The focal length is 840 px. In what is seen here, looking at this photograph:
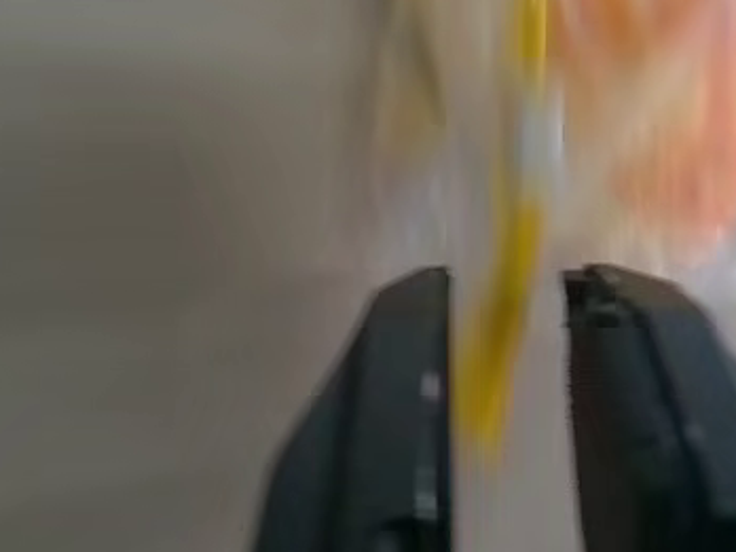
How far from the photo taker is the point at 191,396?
0.101 meters

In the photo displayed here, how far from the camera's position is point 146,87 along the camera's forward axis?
0.110m

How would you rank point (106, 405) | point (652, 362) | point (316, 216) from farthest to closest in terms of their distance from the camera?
point (316, 216), point (106, 405), point (652, 362)

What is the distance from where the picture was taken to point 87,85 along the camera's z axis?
0.105 metres

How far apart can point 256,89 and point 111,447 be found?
5.4 centimetres

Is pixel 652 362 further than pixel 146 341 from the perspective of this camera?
No

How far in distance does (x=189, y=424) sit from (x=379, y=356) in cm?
3.4

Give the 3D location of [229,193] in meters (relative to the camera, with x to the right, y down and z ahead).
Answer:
(-0.018, -0.011, 0.113)

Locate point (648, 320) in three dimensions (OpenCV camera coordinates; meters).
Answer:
(0.026, 0.004, 0.075)

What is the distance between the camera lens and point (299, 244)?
0.117 metres

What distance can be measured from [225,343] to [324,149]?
3.5 centimetres

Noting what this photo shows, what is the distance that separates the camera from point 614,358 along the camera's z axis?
0.241 ft

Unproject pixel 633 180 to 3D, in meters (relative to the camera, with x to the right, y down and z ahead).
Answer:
(0.041, -0.015, 0.125)

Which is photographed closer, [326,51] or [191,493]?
[191,493]

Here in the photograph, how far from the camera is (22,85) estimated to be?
0.100m

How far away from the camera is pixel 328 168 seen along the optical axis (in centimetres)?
12.4

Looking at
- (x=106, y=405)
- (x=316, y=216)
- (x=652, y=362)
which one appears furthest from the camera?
(x=316, y=216)

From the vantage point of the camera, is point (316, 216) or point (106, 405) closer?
point (106, 405)

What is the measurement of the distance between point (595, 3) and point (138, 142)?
73 mm

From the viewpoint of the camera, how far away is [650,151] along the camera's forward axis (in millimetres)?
126

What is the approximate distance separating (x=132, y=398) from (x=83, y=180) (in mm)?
27

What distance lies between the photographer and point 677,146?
0.130m

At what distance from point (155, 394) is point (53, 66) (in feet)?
0.137
